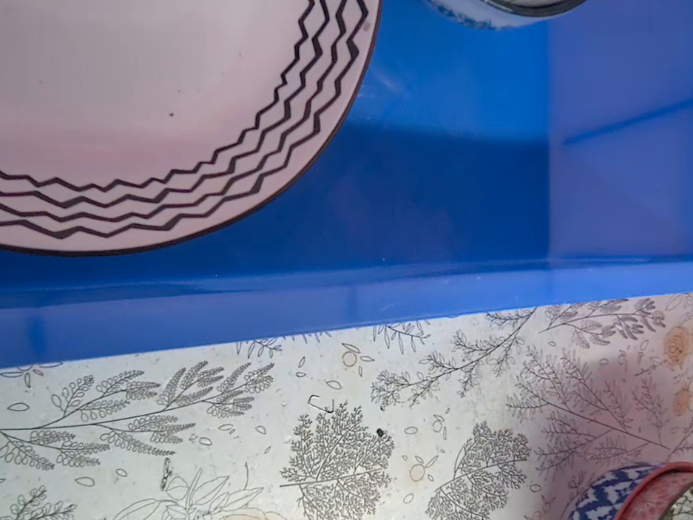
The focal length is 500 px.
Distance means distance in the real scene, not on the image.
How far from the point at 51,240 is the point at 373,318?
96 millimetres

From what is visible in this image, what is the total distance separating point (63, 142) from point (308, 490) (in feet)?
0.558

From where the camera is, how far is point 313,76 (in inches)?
7.81

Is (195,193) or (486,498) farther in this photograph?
(486,498)

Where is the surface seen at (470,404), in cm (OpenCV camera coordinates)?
(7.1, 7.8, 27.1)

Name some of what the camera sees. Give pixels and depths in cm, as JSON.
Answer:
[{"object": "blue plastic bin", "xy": [268, 312], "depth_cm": 12.9}, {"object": "zigzag-rimmed plate", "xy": [30, 35], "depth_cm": 18.1}]

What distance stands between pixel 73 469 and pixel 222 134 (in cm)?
13.8

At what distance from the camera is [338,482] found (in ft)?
0.786

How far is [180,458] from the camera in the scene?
21.3cm

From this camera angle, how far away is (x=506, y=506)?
278 mm

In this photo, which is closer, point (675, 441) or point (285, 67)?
point (285, 67)

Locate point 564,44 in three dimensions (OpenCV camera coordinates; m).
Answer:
(0.119, -0.107, 0.280)

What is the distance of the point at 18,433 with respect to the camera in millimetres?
192

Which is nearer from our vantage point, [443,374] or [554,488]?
[443,374]

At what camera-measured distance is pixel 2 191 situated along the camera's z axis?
16.0cm

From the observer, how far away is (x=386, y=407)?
0.823ft

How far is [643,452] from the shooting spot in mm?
326

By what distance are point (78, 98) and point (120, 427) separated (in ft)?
0.386
